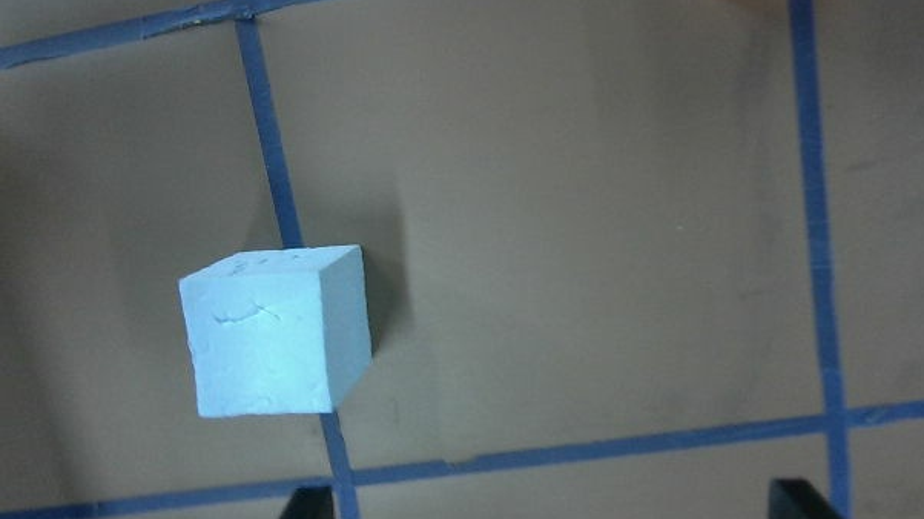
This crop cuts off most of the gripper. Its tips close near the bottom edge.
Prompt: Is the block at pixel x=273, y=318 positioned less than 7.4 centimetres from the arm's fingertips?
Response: no

